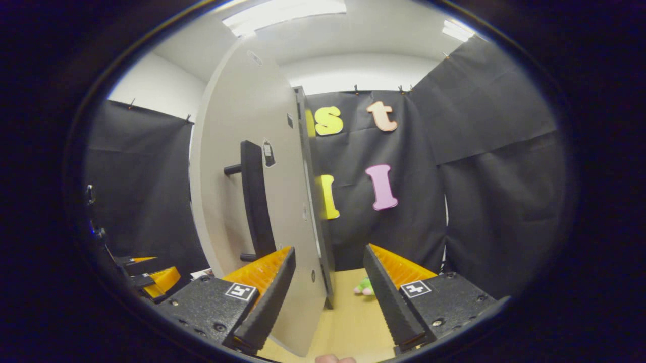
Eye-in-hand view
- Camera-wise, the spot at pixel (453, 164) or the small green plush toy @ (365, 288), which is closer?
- The small green plush toy @ (365, 288), I think.
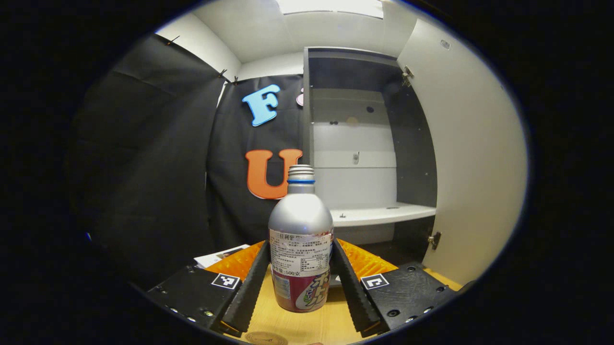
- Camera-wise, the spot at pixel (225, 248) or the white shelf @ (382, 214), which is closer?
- The white shelf @ (382, 214), I think.
